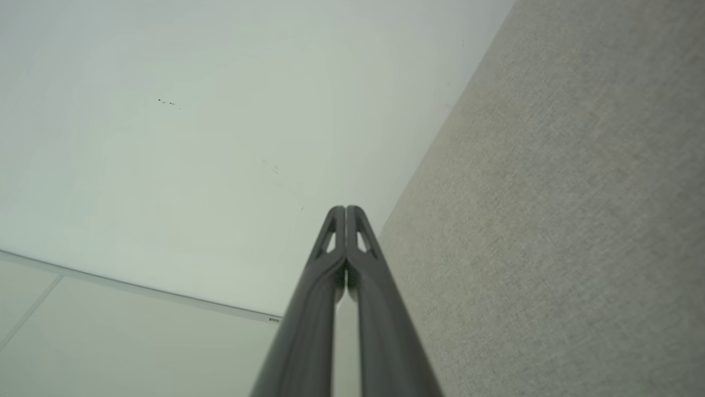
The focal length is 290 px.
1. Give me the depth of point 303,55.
About 20.8 in from the camera.
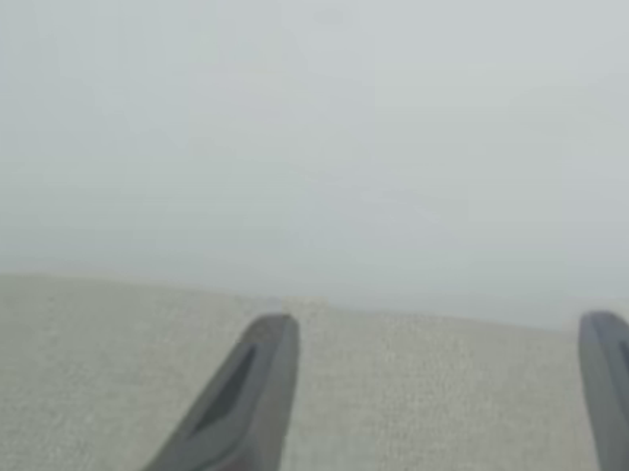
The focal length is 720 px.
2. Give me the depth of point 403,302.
About 25.4 in from the camera.
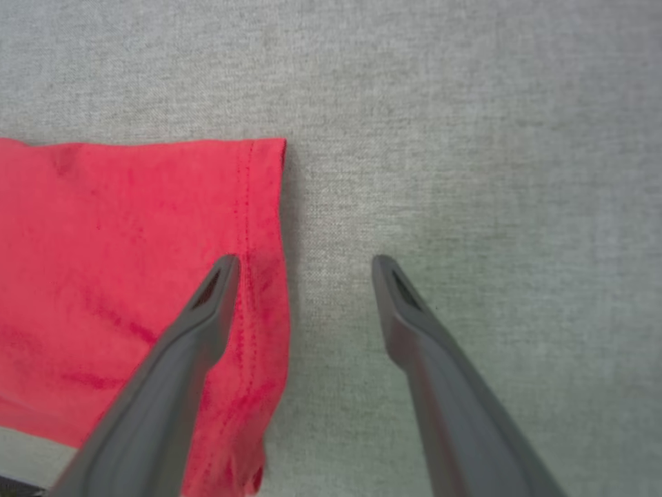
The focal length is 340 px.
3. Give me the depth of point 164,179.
About 4.9 in from the camera.
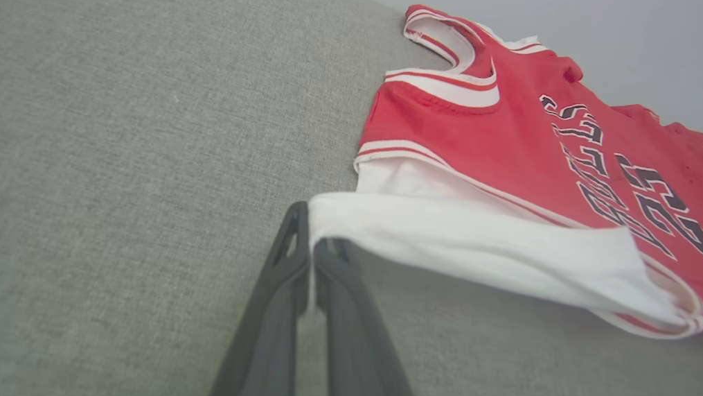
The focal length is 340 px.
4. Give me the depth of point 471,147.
About 8.6 in from the camera.
